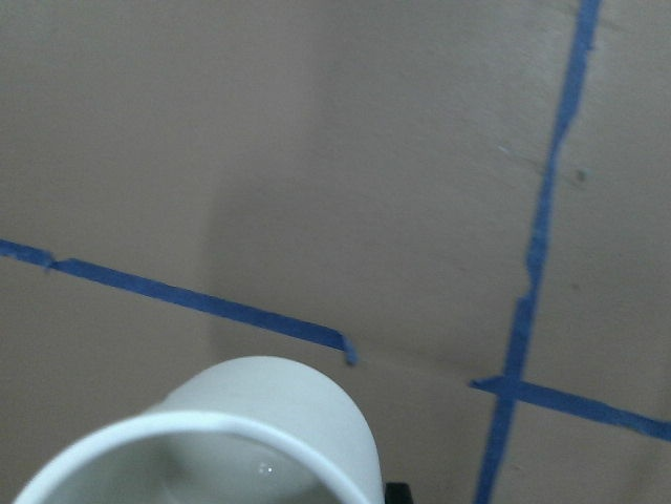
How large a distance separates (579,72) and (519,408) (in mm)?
174

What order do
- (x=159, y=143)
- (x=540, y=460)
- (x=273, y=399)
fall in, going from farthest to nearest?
(x=159, y=143), (x=540, y=460), (x=273, y=399)

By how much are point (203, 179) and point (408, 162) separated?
0.115 m

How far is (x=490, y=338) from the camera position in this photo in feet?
0.809

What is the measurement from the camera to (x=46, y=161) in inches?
11.50

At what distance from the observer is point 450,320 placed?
25.0cm

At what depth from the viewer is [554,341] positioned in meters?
0.242

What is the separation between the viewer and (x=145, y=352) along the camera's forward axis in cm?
27.4

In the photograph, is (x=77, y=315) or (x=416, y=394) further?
(x=77, y=315)

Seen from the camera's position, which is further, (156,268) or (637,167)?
(156,268)

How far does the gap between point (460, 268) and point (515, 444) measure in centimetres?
9.1

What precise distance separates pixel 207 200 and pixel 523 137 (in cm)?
17.4

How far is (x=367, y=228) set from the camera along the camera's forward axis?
26.0 centimetres

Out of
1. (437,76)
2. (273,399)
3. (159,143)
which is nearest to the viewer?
(273,399)

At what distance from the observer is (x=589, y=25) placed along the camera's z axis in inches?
9.83

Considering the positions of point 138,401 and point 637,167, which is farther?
point 138,401

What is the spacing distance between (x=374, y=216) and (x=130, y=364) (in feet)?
0.528

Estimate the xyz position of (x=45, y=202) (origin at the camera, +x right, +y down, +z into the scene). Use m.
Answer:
(-0.175, -0.029, 0.290)

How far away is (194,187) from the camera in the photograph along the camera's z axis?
277 mm

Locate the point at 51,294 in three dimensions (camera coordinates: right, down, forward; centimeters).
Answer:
(-16.8, 2.6, 28.5)

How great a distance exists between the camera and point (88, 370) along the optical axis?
0.913 feet

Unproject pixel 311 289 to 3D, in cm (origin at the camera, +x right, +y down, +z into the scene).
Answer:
(-1.3, 2.1, 26.2)
